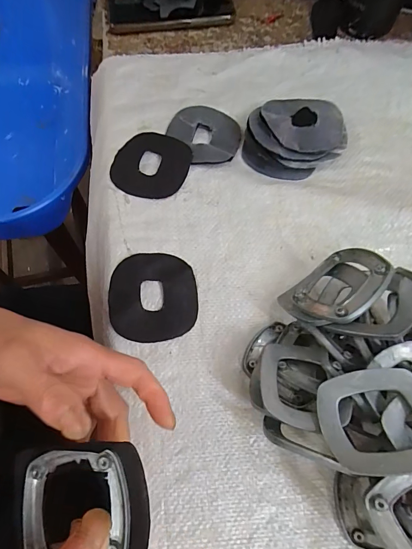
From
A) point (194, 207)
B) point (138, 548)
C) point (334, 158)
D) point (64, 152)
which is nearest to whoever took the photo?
point (138, 548)

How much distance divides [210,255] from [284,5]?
0.42 meters

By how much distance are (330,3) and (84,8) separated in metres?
0.44

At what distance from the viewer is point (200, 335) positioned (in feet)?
0.93

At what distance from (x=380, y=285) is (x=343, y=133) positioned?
20.5 centimetres

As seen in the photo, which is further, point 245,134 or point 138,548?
point 245,134

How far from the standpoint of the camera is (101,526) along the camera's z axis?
0.497 feet

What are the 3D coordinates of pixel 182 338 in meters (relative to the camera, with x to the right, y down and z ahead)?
(-0.023, 0.054, 0.278)

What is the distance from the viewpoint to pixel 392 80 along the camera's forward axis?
0.45m

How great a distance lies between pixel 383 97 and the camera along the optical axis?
43.8 cm

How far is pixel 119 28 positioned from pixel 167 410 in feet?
1.55

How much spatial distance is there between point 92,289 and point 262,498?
24.2cm

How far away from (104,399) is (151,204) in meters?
0.20

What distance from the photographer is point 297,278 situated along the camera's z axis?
0.32m

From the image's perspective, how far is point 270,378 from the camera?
24.2cm

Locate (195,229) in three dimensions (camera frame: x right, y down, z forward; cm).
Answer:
(-1.5, -4.0, 33.1)

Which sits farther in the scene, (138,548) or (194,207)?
(194,207)

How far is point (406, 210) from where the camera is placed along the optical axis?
1.152 feet

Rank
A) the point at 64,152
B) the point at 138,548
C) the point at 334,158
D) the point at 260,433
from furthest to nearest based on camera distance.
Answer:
the point at 64,152, the point at 334,158, the point at 260,433, the point at 138,548

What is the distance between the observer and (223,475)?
9.35 inches

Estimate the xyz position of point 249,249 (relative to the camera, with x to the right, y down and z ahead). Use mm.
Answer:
(34, -20, 328)

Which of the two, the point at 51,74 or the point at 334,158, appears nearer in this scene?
the point at 334,158

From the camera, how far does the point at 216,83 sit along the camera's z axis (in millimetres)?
430
